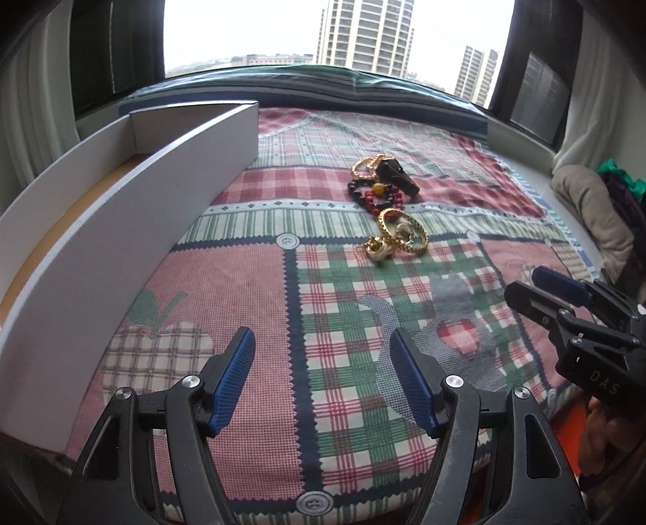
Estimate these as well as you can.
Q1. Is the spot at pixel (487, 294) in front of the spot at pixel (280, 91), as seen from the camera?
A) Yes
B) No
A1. A) Yes

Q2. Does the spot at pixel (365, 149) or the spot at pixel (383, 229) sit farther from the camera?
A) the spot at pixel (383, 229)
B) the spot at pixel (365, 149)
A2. B) the spot at pixel (365, 149)

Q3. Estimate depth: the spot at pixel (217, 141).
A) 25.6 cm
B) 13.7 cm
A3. A) 25.6 cm

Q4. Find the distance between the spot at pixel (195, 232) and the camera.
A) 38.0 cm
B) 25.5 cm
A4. B) 25.5 cm

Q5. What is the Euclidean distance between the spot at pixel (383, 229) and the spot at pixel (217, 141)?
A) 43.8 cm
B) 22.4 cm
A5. B) 22.4 cm

